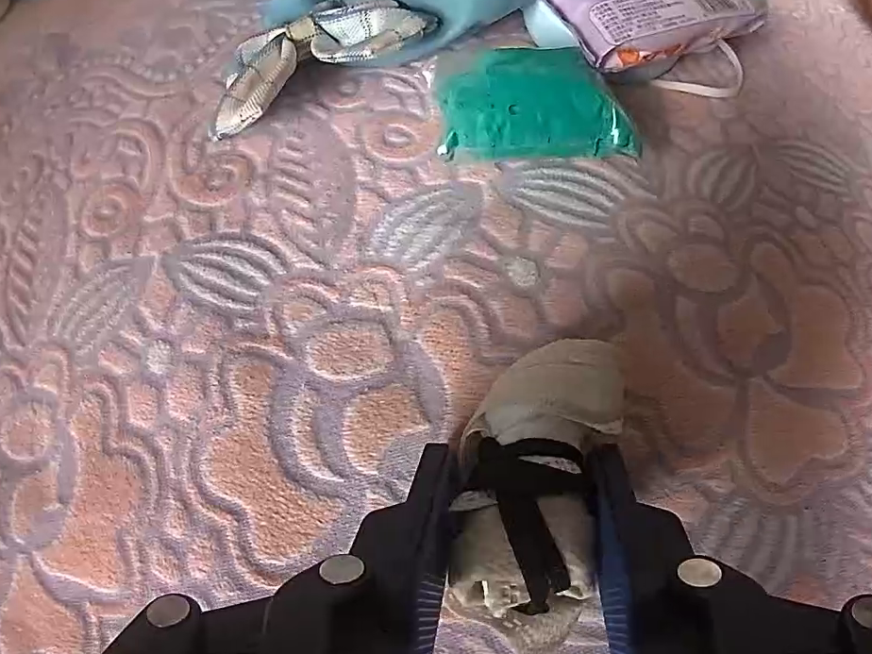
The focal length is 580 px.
If I want a cropped picture showing the green packet at pixel (534, 108) without the plaid bow, should I cut from the right or left side?
Answer:
left
Reading across the image the way English is read, which one comes earlier, the plaid bow or the green packet at pixel (534, 108)?
Answer:
the plaid bow
